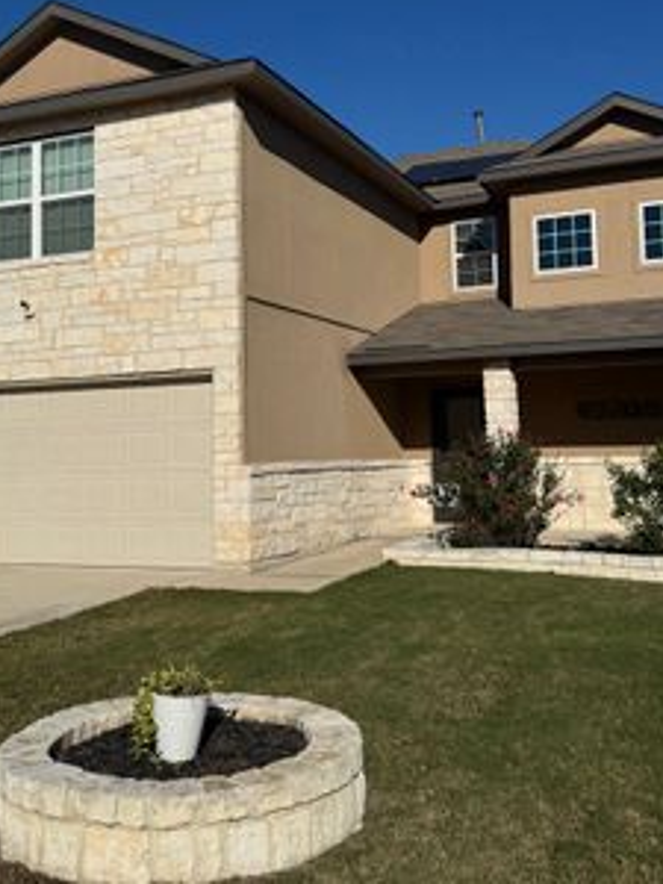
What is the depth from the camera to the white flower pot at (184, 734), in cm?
448.0
